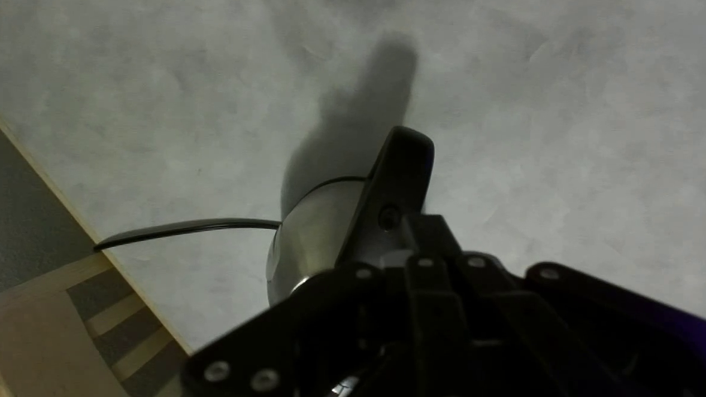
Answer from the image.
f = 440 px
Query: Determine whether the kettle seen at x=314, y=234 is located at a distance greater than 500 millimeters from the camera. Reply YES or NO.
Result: NO
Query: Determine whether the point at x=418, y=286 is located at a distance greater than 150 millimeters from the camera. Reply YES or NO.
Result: NO
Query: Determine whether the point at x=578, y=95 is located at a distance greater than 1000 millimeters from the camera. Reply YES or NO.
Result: NO
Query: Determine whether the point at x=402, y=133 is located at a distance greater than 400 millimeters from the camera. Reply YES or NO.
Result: NO
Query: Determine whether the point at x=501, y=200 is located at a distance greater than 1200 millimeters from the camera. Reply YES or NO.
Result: NO
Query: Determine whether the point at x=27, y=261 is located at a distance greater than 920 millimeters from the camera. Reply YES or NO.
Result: NO
